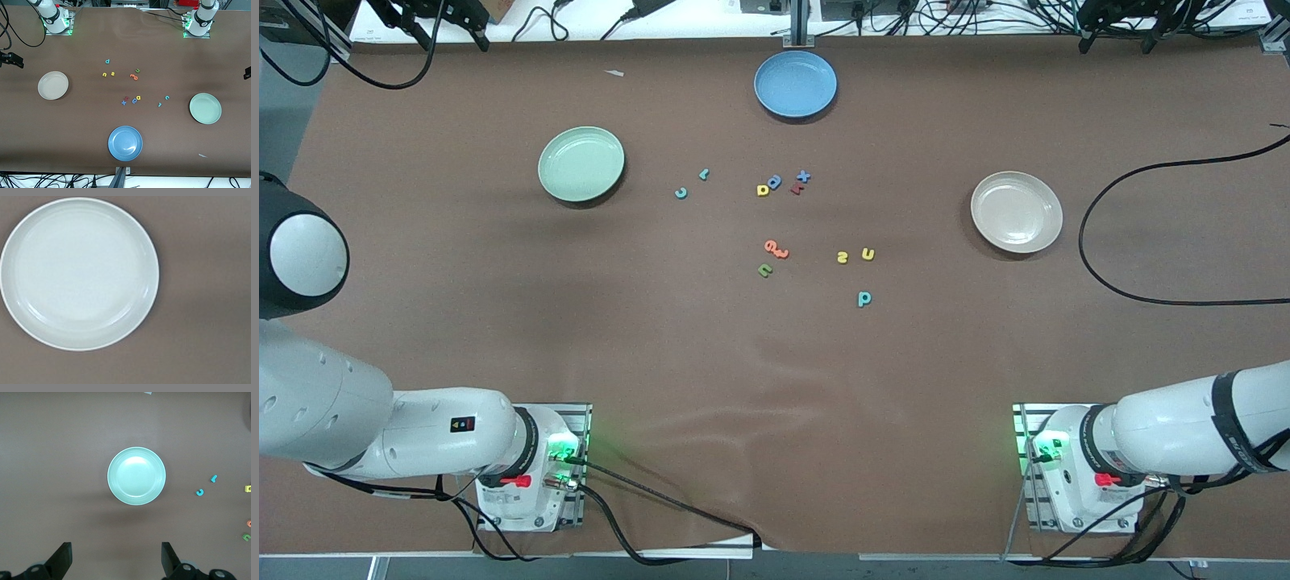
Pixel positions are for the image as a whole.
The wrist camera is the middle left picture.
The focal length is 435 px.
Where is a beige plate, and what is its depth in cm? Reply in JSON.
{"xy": [78, 274], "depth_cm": 56.1}
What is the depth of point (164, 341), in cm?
58.8
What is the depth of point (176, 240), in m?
0.55
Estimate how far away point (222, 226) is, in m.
0.55
